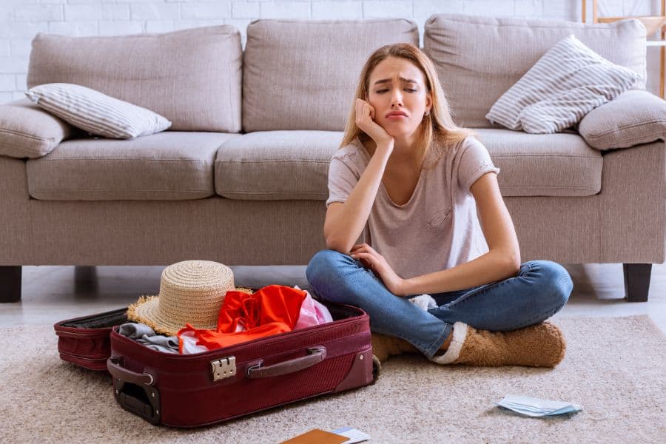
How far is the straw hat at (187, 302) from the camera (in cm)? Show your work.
Endpoints: (128, 307), (221, 306)
Physical size ≈ 20.7 cm
Size in the image = √((221 − 128)² + (307 − 306)²) = 93 px
Focal length ≈ 790 px
Distance from the camera = focal length × physical size / size in the image = 790 × 20.7 / 93 = 175.8 cm
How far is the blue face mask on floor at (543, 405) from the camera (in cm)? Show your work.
Endpoints: (498, 401), (577, 412)
Physical size ≈ 16.1 cm
Size in the image = √((577 − 498)² + (412 − 401)²) = 80 px
Distance from the camera = focal length × physical size / size in the image = 790 × 16.1 / 80 = 159.0 cm
